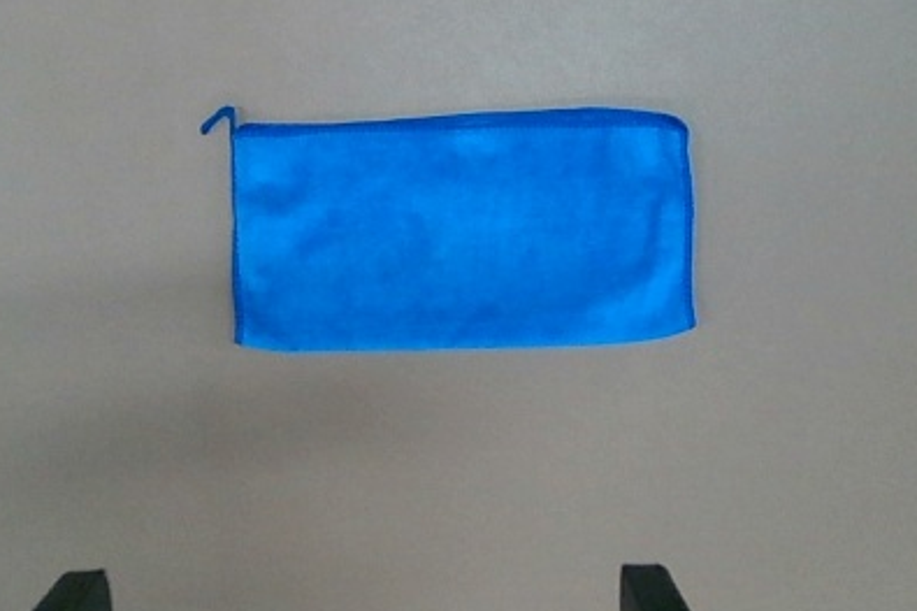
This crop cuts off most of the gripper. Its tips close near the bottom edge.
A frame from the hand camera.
How much should the hand move up or down, in its own frame, to line up with the cloth at (x=474, y=231)? Answer: A correction of 2.9 cm up.
From the fingertips, how far forward (along the gripper axis) is the cloth at (x=474, y=231)? Answer: 42.8 cm.
How should I move, left or right, to get my gripper in line with the cloth at (x=474, y=231)? Answer: Right, that's it.
